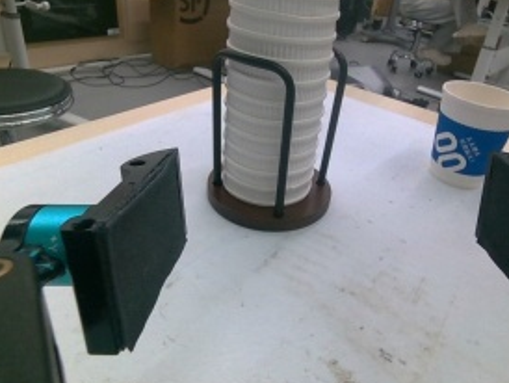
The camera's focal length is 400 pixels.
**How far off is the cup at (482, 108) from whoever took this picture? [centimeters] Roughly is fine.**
36 cm, roughly.

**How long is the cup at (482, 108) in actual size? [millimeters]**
Around 107 mm, longest side.

